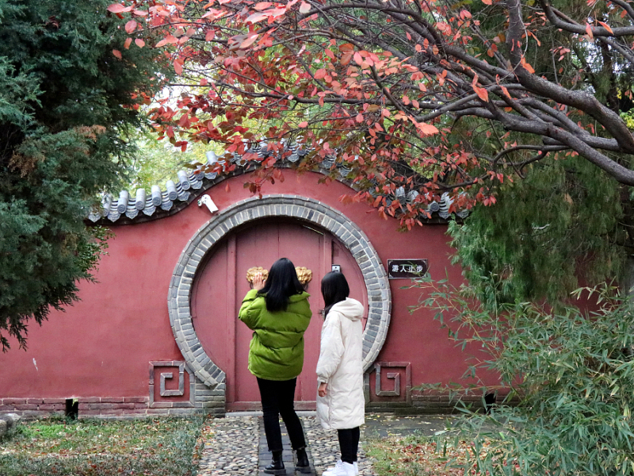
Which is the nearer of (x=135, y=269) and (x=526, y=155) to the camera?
(x=526, y=155)

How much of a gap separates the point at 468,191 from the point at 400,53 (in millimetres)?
1988

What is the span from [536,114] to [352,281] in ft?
13.4

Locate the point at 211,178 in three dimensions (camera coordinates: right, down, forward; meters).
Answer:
(-1.17, -0.66, 7.78)

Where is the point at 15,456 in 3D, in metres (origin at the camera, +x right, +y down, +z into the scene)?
(-2.54, 1.84, 5.88)

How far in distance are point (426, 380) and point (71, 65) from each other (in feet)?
17.4

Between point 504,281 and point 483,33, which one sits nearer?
point 483,33

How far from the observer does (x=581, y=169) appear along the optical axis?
18.6 ft

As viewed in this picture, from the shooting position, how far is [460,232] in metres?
7.31

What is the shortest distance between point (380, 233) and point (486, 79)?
4.02 metres

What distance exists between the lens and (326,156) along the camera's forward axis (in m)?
7.53

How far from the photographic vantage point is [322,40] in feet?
18.1

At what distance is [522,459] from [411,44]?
8.39ft

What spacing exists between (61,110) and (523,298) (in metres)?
4.40

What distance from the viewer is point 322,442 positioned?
6.33 metres

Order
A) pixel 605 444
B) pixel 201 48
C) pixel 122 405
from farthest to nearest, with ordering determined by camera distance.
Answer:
1. pixel 122 405
2. pixel 201 48
3. pixel 605 444

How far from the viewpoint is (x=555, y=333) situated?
416 cm

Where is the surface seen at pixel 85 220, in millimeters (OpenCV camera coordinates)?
(-2498, -184, 7533)

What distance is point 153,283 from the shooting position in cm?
790

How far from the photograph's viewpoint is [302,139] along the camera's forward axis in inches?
197

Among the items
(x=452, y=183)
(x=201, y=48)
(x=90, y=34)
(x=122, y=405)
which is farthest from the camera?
(x=122, y=405)

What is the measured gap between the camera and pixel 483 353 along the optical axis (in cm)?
785

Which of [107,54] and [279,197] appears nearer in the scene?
[107,54]
